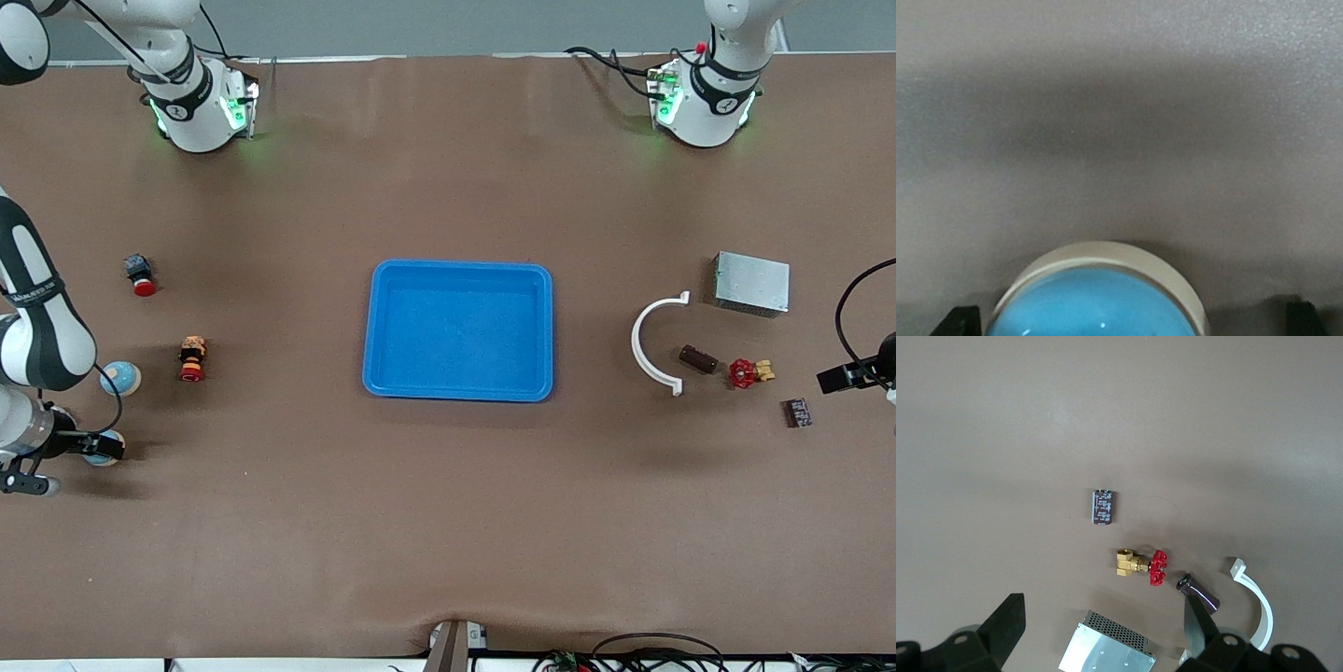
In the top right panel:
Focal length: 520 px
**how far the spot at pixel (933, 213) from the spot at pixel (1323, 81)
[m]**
0.116m

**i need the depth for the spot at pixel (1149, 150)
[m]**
0.145m

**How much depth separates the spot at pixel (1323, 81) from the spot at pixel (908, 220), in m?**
0.024m

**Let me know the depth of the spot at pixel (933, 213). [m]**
0.157m

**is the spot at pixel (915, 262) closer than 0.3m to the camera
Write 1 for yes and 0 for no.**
1

